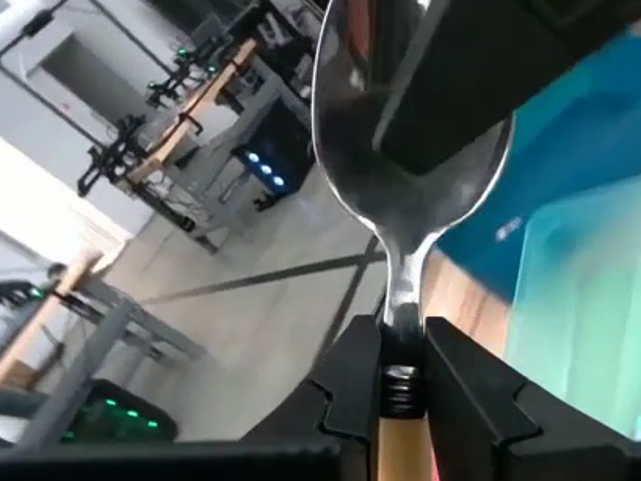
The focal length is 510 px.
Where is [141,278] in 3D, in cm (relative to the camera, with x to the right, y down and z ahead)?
(-174.8, 37.4, 511.7)

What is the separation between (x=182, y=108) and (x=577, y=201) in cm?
349.3

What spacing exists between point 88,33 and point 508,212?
463.9 cm

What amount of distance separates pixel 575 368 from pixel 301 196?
10.280ft

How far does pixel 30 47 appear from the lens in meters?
4.159

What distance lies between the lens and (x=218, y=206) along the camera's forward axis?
3540 mm

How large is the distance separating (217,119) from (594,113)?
3.644 metres

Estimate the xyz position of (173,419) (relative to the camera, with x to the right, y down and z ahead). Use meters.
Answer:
(-0.766, 0.937, 2.687)

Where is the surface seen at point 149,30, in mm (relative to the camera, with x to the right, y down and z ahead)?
(-1465, -1812, 4516)

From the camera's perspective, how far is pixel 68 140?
15.156 ft

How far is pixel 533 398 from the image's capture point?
67 mm

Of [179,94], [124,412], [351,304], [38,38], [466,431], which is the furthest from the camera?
[38,38]

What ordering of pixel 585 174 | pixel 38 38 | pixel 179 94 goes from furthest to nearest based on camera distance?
pixel 38 38 > pixel 179 94 > pixel 585 174

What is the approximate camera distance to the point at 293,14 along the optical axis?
477.7 centimetres

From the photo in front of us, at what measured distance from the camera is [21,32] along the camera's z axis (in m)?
4.168

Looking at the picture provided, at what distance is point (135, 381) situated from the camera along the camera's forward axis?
340.7 cm

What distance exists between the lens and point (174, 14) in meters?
3.989

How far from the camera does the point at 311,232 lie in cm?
293.7

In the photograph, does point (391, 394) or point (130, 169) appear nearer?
point (391, 394)

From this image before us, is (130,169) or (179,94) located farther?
(179,94)

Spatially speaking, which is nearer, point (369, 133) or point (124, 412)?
point (369, 133)

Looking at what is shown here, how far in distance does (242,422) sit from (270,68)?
2789 mm

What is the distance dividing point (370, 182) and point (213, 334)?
10.003 ft
